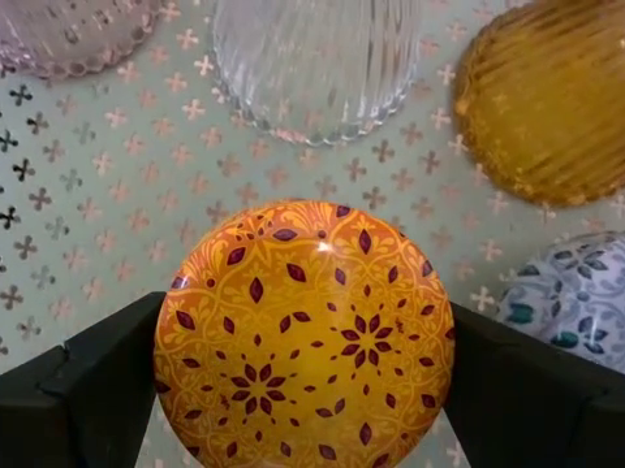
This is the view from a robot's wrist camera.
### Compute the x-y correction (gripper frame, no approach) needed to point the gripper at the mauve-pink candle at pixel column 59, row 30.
7.2 centimetres left, then 7.1 centimetres up

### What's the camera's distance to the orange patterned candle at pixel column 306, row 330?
7.8 centimetres

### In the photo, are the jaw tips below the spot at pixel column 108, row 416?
no

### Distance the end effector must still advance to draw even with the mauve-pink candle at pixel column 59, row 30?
4.8 centimetres

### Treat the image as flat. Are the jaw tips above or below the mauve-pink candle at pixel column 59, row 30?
below

